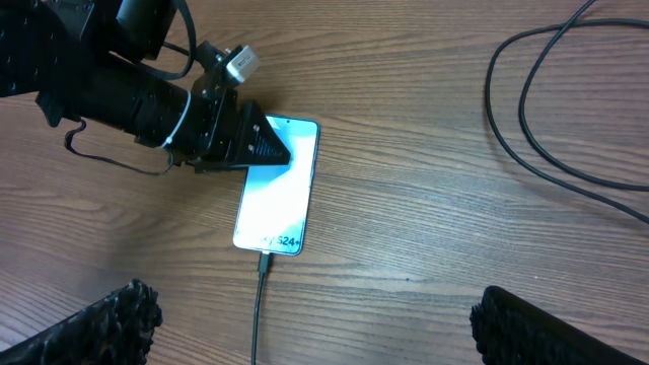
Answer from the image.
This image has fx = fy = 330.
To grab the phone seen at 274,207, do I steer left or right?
left
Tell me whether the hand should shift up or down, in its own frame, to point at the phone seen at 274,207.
down
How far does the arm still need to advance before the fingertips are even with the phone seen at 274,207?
about 25 centimetres
